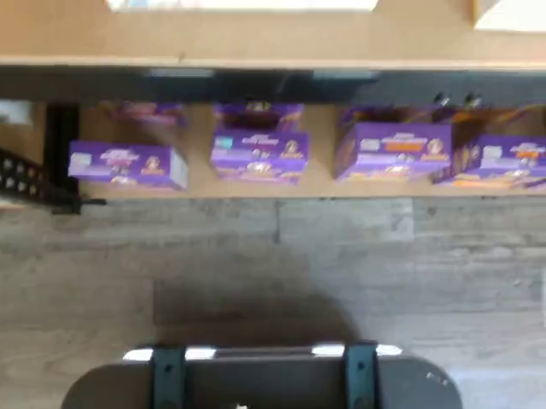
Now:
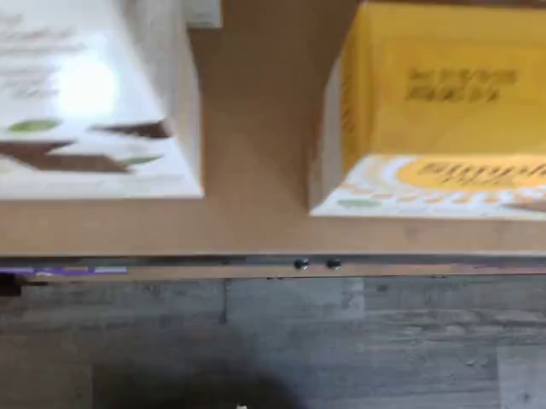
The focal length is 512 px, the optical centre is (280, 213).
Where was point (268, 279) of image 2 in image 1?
[320, 199]
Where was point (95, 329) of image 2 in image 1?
[154, 247]
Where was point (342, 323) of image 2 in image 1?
[391, 244]
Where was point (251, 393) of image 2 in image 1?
[303, 309]
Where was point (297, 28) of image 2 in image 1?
out of view
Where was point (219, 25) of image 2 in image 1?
out of view
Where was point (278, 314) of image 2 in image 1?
[329, 235]
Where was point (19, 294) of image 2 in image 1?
[79, 213]
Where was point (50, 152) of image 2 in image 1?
out of view
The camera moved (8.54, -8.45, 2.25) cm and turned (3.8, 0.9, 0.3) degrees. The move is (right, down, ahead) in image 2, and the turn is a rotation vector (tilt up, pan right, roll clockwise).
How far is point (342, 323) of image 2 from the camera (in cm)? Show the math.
Match in image 1: (391, 244)
Lens distortion: small
With the camera's turn undone = (391, 244) rotated by (-3.8, -0.9, -0.3) degrees = (384, 278)
Shift in y = 278 - 323 = -45 px
Pixels from centre = 278 - 213 = 65 px
Depth = (focal length * move down - pixels from centre * move ahead) / shift = (512 * (-8.45) - 65 * 2.25) / (-45) = (-4326.4 - 146.25) / (-45) = -4472.65 / (-45) = 99.4 cm
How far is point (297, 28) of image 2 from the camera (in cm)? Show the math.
Match in image 1: out of view, so can't triangulate
Estimated depth: about 28.6 cm
